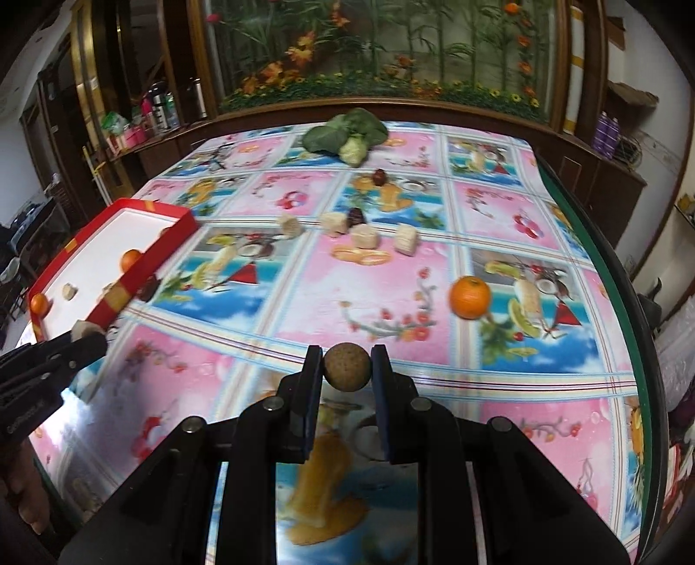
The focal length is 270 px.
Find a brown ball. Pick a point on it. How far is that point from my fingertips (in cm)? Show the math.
Where the fingertips would meet: pixel (346, 360), depth ≈ 12.9 cm
Brown ball: pixel (348, 367), depth ≈ 10.3 cm
Ahead = object depth - fingertip depth = 10.3 - 12.9 = -2.6 cm
Right of the fingertips ≈ 0.0 cm
Down from the fingertips ≈ -0.4 cm
Straight-line distance = √(ahead² + right² + down²) = √((-2.6)² + 0.0² + (-0.4)²) = 2.6 cm
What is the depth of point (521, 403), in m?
0.129
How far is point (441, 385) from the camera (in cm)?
14.7
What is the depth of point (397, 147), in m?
0.396
